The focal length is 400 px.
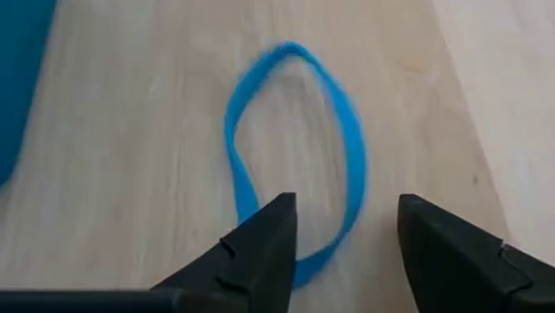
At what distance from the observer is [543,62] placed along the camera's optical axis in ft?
0.44

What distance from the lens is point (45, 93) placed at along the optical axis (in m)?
0.13

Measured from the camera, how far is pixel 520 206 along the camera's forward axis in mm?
112

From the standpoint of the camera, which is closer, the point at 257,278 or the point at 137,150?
the point at 257,278

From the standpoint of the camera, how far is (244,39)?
0.14m

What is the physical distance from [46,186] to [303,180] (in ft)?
0.24

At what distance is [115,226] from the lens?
11.0cm

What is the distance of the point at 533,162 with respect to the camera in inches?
4.64

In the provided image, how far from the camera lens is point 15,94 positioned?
0.12 meters

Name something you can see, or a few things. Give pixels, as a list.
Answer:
- blue band (295, 152)

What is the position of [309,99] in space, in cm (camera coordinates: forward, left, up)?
(12.7, -1.0, 1.8)

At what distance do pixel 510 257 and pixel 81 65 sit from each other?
13.3cm

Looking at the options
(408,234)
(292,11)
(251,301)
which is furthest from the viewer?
(292,11)

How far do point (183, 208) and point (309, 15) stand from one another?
0.267 feet

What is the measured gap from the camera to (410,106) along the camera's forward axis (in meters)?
0.13

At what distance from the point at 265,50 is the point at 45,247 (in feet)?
0.28

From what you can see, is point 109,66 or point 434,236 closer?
point 434,236

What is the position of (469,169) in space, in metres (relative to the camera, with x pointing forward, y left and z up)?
(0.117, -0.058, -0.004)
